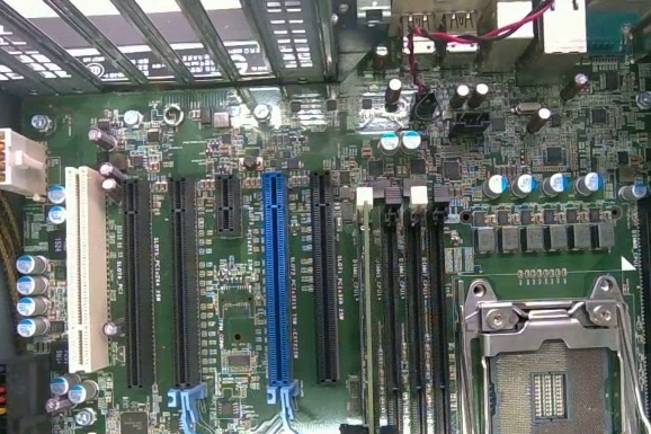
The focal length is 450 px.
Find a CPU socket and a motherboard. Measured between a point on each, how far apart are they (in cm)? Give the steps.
CPU socket: pixel (556, 423), depth ≈ 19.0 cm
Motherboard: pixel (374, 253), depth ≈ 19.4 cm
Offset in the image plane ≈ 10.8 cm
Depth offset = 19.4 - 19.0 = 0.4 cm
Total distance = sqrt(offset in the image plane^2 + depth offset^2) = sqrt(10.8^2 + 0.4^2) = 10.8 cm
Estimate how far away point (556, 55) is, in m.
0.170
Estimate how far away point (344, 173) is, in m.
0.196
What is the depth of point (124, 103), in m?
0.199
